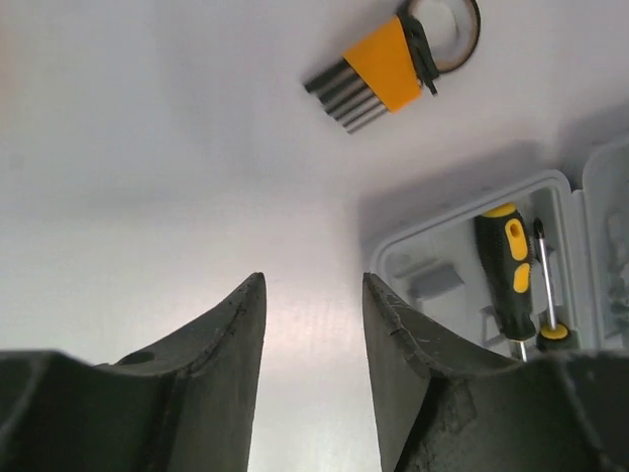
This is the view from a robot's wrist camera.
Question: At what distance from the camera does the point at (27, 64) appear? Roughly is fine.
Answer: 6 inches

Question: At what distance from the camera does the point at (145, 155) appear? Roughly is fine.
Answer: 7 inches

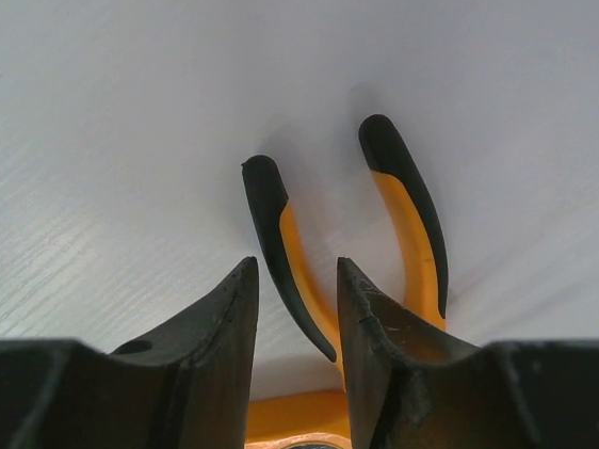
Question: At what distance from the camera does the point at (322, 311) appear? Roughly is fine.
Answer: 6 inches

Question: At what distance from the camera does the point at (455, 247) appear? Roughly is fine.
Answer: 7 inches

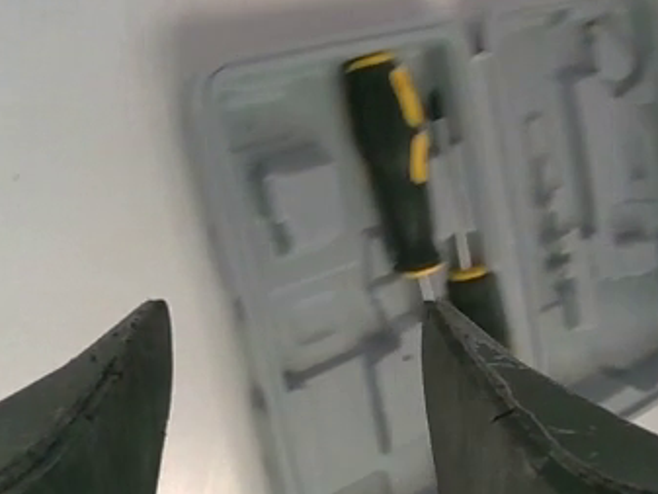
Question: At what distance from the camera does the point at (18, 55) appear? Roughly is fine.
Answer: 9 inches

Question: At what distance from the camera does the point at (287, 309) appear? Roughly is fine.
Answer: 11 inches

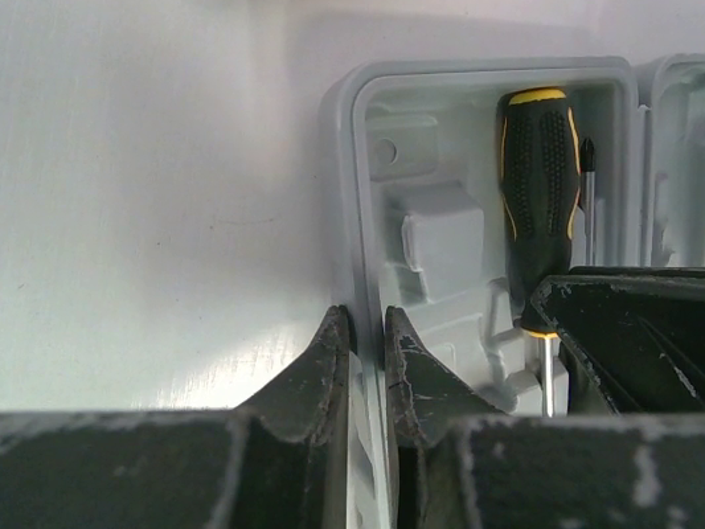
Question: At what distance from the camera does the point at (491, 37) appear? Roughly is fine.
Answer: 7 inches

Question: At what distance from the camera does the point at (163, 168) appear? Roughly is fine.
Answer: 5 inches

